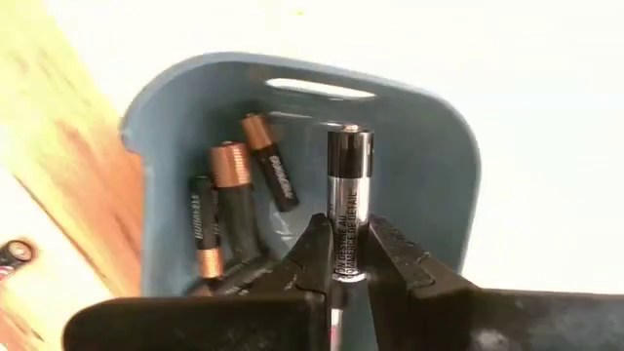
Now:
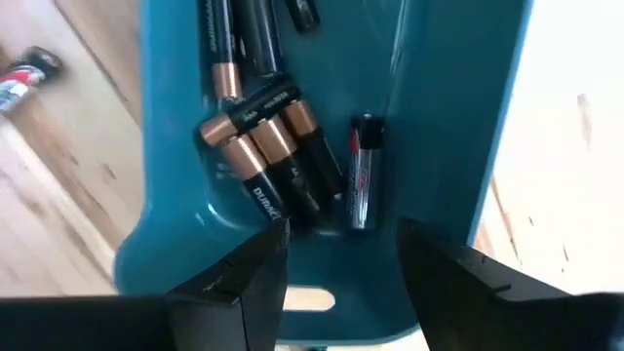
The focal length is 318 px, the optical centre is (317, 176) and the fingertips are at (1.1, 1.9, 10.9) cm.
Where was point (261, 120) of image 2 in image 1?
[241, 291]
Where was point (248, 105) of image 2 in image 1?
[229, 281]
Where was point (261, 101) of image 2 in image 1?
[242, 277]
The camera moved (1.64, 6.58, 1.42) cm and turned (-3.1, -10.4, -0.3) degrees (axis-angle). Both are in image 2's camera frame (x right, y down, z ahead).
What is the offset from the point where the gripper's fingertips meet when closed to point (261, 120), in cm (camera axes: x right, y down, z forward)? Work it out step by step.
Same point in image 1: (241, 291)
Lens distortion: small
With the camera's turn undone = (241, 291) rotated by (3.1, 10.4, 0.3) degrees = (300, 269)
Disparity in y = 269 - 120 = 149 px
Pixels from centre = 269 - 176 = 93 px
Depth = (focal length * move down - pixels from centre * move ahead) / disparity = (318 * 6.58 - 93 * 1.42) / 149 = (2092.44 - 132.06) / 149 = 1960.38 / 149 = 13.2 cm
Right of the camera = (x - centre x) * depth / focal length = (261 - 317) * 13.2 / 318 = -2.3 cm
Down from the camera = (y - centre y) * depth / focal length = (120 - 176) * 13.2 / 318 = -2.3 cm
Offset = (right, down, depth) - fingertips = (-2.3, -2.3, 13.2) - (1.1, 1.9, 10.9) = (-3.4, -4.2, 2.3) cm
Between the fingers? no
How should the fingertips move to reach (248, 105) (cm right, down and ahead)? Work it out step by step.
Same point in image 1: (229, 281)
Lens distortion: small
With the camera's turn undone = (229, 281) rotated by (3.1, 10.4, 0.3) degrees = (289, 259)
Disparity in y = 259 - 105 = 154 px
Pixels from centre = 259 - 176 = 83 px
Depth = (focal length * move down - pixels from centre * move ahead) / disparity = (318 * 6.58 - 83 * 1.42) / 154 = (2092.44 - 117.86) / 154 = 1974.58 / 154 = 12.8 cm
Right of the camera = (x - centre x) * depth / focal length = (248 - 317) * 12.8 / 318 = -2.8 cm
Down from the camera = (y - centre y) * depth / focal length = (105 - 176) * 12.8 / 318 = -2.9 cm
Offset = (right, down, depth) - fingertips = (-2.8, -2.9, 12.8) - (1.1, 1.9, 10.9) = (-3.9, -4.8, 1.9) cm
Between the fingers? no
